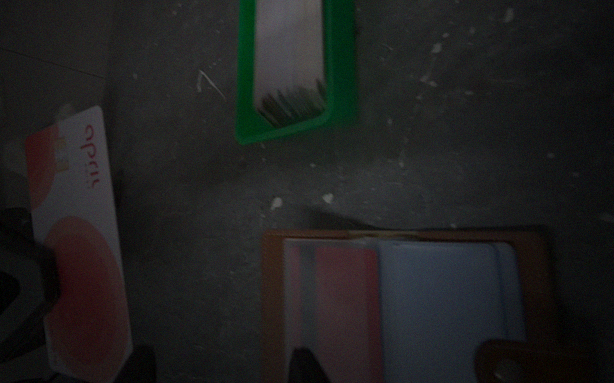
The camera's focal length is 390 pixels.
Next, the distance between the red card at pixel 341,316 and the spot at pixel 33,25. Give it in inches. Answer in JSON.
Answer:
{"estimate_in": 29.5}
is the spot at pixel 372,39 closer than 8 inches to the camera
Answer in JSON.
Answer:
{"estimate": false}
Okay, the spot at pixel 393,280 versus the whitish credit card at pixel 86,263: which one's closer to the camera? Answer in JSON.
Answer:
{"estimate": "whitish credit card at pixel 86,263"}
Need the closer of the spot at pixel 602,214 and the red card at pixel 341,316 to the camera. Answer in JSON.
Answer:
{"estimate": "spot at pixel 602,214"}
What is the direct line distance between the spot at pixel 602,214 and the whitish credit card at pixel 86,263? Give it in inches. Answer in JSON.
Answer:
{"estimate_in": 8.2}
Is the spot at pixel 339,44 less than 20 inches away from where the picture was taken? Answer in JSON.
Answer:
{"estimate": true}
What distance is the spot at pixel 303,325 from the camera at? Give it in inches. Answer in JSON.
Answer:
{"estimate_in": 10.4}
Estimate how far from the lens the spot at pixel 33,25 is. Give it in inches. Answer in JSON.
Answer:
{"estimate_in": 24.9}
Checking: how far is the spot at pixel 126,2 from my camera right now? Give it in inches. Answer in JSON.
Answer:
{"estimate_in": 24.8}
